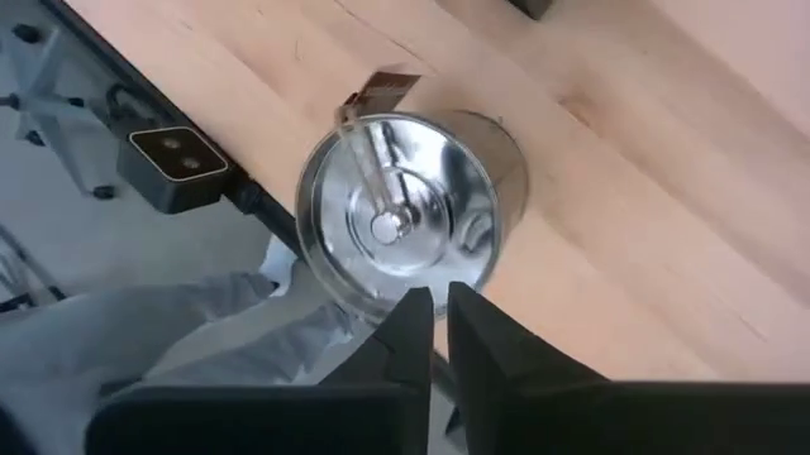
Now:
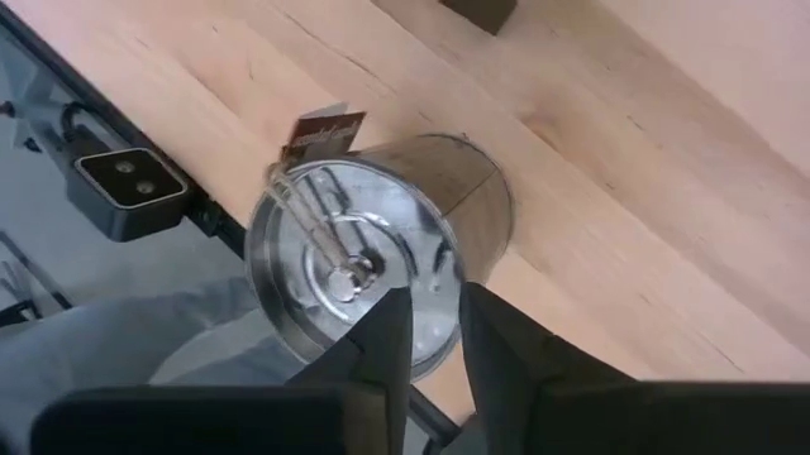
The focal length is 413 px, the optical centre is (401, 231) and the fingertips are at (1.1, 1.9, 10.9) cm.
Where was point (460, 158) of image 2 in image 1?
[493, 137]
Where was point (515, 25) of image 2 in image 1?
[559, 12]
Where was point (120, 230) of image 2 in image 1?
[169, 202]
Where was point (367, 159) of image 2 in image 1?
[422, 116]
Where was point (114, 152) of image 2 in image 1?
[161, 129]
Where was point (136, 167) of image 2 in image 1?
[181, 144]
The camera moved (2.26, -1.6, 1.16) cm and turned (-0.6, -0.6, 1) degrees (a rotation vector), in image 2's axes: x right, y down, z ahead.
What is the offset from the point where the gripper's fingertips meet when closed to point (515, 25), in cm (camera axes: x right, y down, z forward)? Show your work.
Same point in image 1: (559, 12)
Lens distortion: small
Without the rotation = (559, 12) rotated by (0.6, 0.6, -1) degrees = (561, 3)
Shift in x = 561 - 515 = 46 px
Pixels from centre = 561 - 401 = 160 px
Depth = (focal length * move right - pixels from centre * move ahead) / shift = (413 * 2.26 - 160 * 1.16) / 46 = (933.38 - 185.6) / 46 = 747.78 / 46 = 16.3 cm
Right of the camera = (x - centre x) * depth / focal length = (515 - 401) * 16.3 / 413 = 4.5 cm
Down from the camera = (y - centre y) * depth / focal length = (25 - 231) * 16.3 / 413 = -8.1 cm
Offset = (right, down, depth) - fingertips = (4.5, -8.1, 16.3) - (1.1, 1.9, 10.9) = (3.4, -10.0, 5.4) cm
Between the fingers? no
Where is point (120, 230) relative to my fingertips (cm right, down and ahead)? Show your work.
Same point in image 1: (169, 202)
Lens distortion: small
Without the rotation = (169, 202) rotated by (0.6, 0.6, -1) degrees = (174, 202)
Shift in x = 174 - 120 = 54 px
Pixels from centre = 174 - 401 = -227 px
Depth = (focal length * move right - pixels from centre * move ahead) / shift = (413 * 2.26 - (-227) * 1.16) / 54 = (933.38 - (-263.32)) / 54 = 1196.7 / 54 = 22.2 cm
Right of the camera: about -15.3 cm
Down from the camera: about -0.1 cm
Offset = (right, down, depth) - fingertips = (-15.3, -0.1, 22.2) - (1.1, 1.9, 10.9) = (-16.4, -2.0, 11.3) cm
Between the fingers? no
